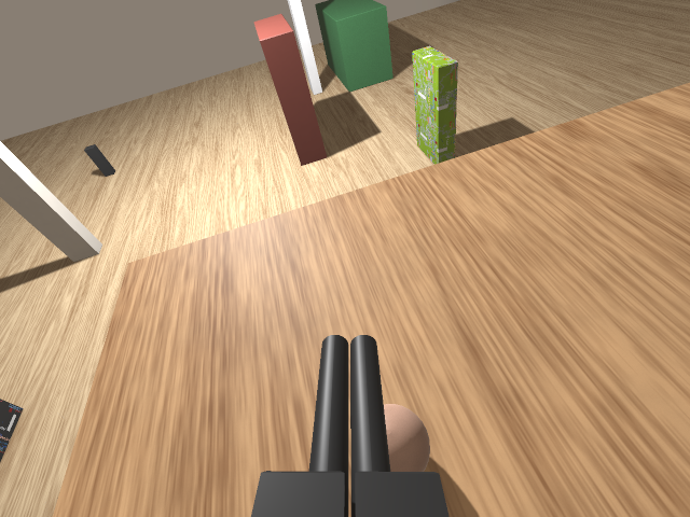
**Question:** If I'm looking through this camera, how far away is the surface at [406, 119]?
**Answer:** 2305 mm

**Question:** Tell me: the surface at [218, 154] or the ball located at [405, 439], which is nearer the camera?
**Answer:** the ball located at [405, 439]

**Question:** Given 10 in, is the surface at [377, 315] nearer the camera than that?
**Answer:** no

